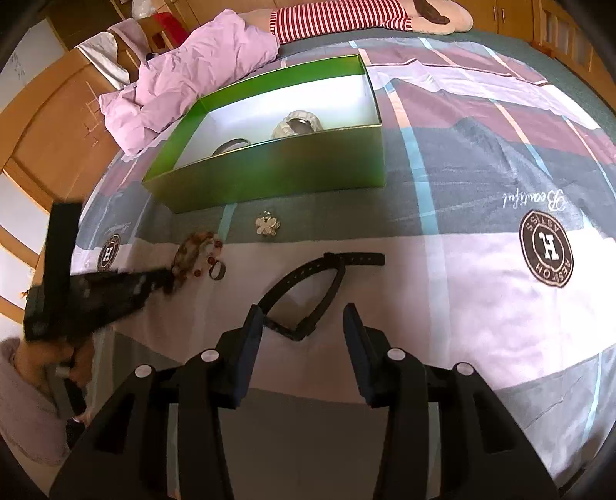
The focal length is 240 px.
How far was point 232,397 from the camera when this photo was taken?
0.063 meters

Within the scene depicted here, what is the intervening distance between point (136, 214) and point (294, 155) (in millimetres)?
320

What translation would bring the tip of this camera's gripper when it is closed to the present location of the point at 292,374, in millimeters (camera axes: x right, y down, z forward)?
(-10, 57, 32)

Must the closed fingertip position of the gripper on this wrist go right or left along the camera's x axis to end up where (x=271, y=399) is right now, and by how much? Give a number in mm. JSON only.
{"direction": "left", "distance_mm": 26}

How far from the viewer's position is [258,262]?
0.216 metres

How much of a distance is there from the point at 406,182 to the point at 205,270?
222 millimetres

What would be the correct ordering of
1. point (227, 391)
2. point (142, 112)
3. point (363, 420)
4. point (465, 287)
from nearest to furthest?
point (227, 391) → point (363, 420) → point (465, 287) → point (142, 112)

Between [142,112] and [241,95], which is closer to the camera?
[241,95]

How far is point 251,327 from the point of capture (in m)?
0.097

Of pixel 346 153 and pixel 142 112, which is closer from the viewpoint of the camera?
pixel 346 153

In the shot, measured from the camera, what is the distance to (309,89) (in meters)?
0.301

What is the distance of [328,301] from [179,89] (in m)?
0.619

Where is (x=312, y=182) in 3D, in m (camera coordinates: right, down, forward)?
(0.008, -0.065, 0.221)

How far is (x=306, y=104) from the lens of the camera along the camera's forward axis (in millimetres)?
320

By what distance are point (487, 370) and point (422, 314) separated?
0.073 m

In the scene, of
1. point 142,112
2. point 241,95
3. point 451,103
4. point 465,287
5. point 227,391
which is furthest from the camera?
point 142,112

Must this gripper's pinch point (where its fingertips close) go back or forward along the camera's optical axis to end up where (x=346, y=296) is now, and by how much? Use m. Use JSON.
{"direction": "forward", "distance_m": 0.050}

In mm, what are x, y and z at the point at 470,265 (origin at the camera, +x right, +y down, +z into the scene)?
(135, 12, 157)

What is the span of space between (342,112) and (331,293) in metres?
0.258

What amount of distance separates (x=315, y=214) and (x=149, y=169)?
8.64 inches

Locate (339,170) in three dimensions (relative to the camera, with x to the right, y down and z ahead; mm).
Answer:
(32, -72, 204)

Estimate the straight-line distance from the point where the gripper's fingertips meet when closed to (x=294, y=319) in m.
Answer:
0.057

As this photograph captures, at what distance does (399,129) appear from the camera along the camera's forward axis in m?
0.248

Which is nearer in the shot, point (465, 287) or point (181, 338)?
point (465, 287)

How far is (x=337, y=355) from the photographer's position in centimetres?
15.9

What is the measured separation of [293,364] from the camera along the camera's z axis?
0.540ft

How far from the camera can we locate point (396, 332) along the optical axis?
0.155 m
